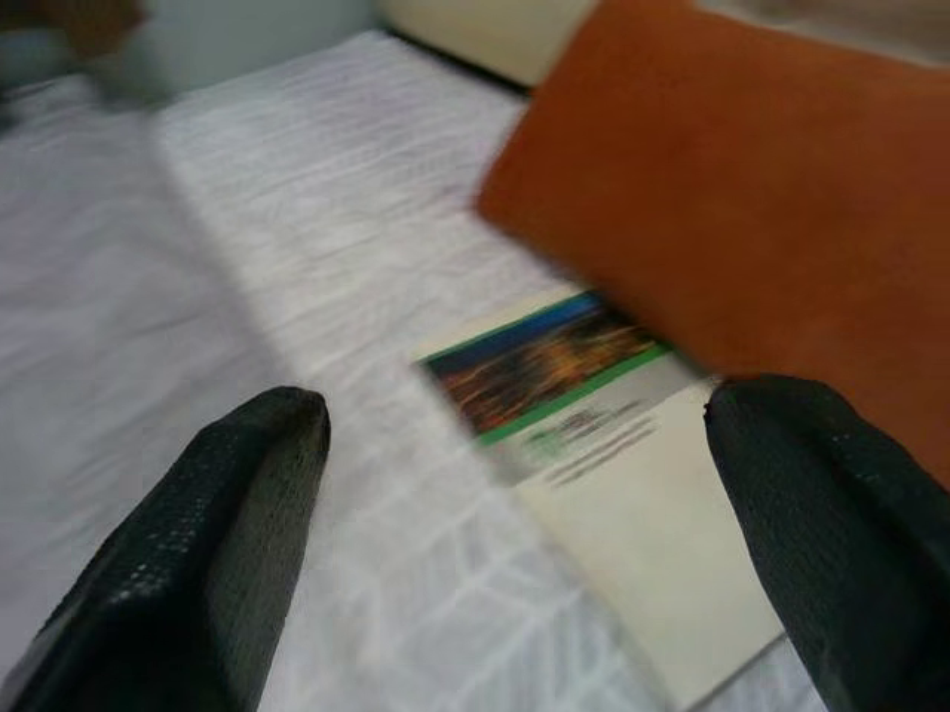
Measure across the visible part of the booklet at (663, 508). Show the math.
True size ≈ 28.4 cm
Edges: (518, 309), (765, 647)
Size in the image = √((765 - 518)² + (647 - 309)²) = 419 px
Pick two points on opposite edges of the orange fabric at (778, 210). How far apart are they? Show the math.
True size ≈ 22.5 cm
Edges: (703, 362), (858, 52)
Size in the image = √((858 - 703)² + (362 - 52)²) = 347 px
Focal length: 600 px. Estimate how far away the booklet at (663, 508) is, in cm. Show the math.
Depth = focal length × true size / size in the image = 600 × 28.4 / 419 = 40.7 cm
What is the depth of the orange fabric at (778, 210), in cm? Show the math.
Depth = focal length × true size / size in the image = 600 × 22.5 / 347 = 38.9 cm
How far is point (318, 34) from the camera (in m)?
0.925
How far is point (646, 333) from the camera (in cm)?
46.4
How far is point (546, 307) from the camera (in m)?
0.489
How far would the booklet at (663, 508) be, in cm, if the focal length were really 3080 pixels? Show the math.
Depth = focal length × true size / size in the image = 3080 × 28.4 / 419 = 208.8 cm
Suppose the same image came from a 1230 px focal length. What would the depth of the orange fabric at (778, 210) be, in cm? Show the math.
Depth = focal length × true size / size in the image = 1230 × 22.5 / 347 = 79.8 cm
